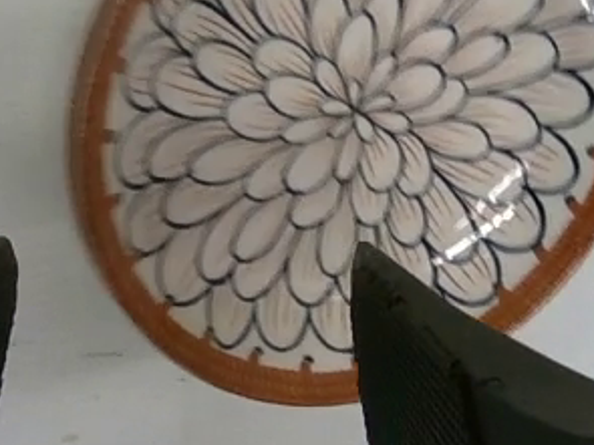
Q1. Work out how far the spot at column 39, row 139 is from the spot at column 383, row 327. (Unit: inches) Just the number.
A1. 7

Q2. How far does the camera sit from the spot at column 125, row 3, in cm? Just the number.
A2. 22

